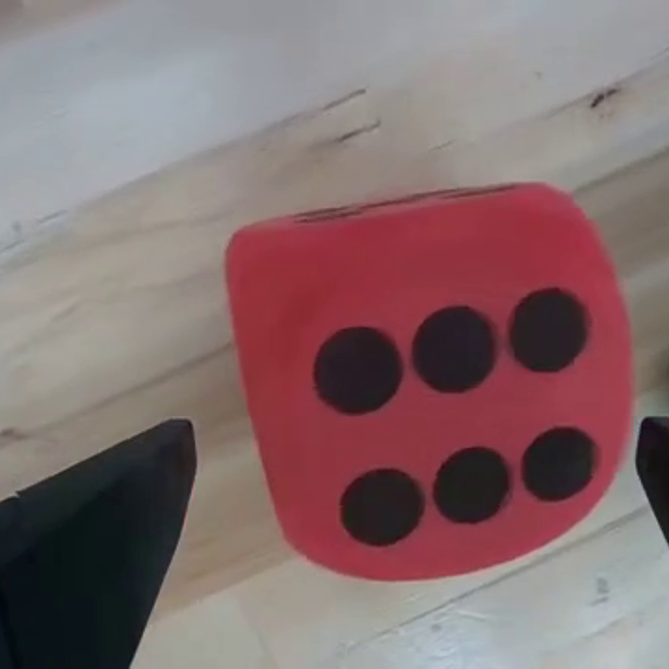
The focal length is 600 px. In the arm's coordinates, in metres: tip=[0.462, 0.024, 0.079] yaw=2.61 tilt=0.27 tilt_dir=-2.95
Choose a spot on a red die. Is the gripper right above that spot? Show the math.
Red die: at (426, 380)
Where the gripper would land: (417, 436)
Error right in the image ≈ 0.002 m
Error up in the image ≈ 0.010 m
Image right, in the arm's axes = (cos(yaw), sin(yaw)) = (cos(2.61), sin(2.61)) = (-0.862, 0.507)
Image up, in the arm's axes = (-sin(yaw), cos(yaw)) = (-0.507, -0.862)
Move = error right × image right + error up × image up = 0.002 × (-0.862, 0.507) + 0.010 × (-0.507, -0.862) = (-0.007, -0.008) m
Goal = tip + move = (0.462, 0.024) + (-0.007, -0.008) = (0.455, 0.016) m
Distance to move = √((-0.007)² + (-0.008)²) = 0.011 m
Lined up (within 0.02 m)? 0.011 < 0.02, so yes
